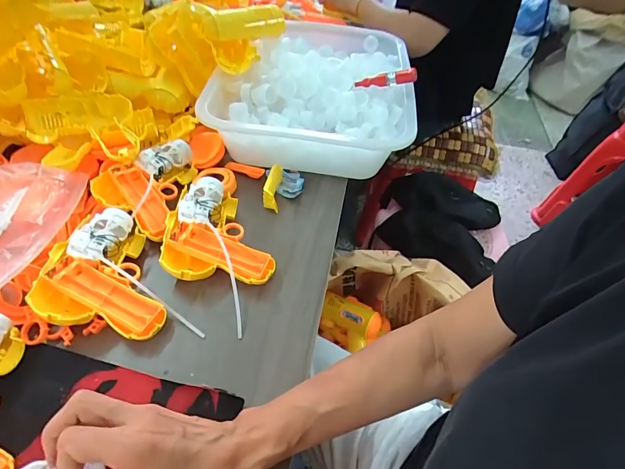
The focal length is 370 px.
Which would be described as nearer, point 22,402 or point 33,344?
point 22,402

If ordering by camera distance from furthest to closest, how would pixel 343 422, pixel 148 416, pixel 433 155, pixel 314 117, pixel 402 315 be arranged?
pixel 433 155, pixel 402 315, pixel 314 117, pixel 343 422, pixel 148 416

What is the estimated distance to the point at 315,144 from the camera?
474mm

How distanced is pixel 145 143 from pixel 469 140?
87.5 cm

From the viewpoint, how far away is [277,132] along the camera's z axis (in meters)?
0.465

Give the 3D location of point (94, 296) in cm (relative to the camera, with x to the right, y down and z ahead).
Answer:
(-21.5, 6.2, 36.9)

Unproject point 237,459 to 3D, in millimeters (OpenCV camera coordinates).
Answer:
(-54, 162, 269)

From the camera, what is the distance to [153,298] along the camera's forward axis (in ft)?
1.256

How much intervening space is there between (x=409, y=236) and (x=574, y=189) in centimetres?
96.3

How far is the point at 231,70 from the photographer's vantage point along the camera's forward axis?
56.2cm

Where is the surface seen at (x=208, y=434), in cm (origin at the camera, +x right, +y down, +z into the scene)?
(-7.7, 14.7, 27.6)

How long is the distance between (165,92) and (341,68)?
0.885ft

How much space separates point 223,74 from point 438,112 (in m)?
0.618

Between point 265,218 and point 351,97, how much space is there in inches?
8.62

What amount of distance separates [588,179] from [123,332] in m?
1.566

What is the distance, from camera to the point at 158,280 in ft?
1.396

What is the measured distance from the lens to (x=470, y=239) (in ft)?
2.712

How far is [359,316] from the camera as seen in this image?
73.7 centimetres

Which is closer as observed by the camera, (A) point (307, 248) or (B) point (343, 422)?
(B) point (343, 422)

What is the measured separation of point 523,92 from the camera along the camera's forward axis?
2034 millimetres

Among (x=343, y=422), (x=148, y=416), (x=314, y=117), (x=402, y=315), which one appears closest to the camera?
(x=148, y=416)

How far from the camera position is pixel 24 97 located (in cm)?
48.0

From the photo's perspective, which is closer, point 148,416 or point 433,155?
point 148,416
